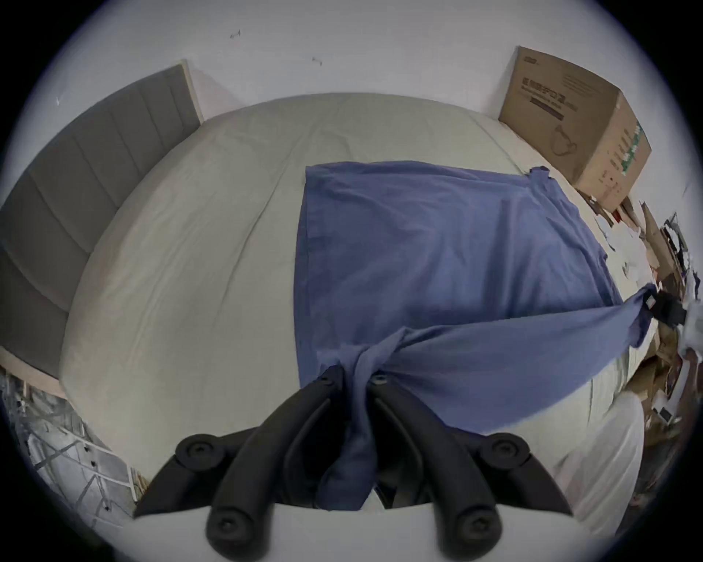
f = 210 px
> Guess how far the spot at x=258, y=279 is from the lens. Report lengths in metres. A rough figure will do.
Its depth is about 0.19 metres.
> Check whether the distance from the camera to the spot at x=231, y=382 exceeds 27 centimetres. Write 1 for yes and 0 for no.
0
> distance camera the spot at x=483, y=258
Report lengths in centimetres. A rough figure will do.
I'd say 20 centimetres.
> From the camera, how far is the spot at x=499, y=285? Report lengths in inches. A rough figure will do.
It's about 7 inches away.
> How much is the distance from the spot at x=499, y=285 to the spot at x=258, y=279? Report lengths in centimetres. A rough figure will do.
Close to 24 centimetres.
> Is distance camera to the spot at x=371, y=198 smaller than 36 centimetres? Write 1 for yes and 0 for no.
1
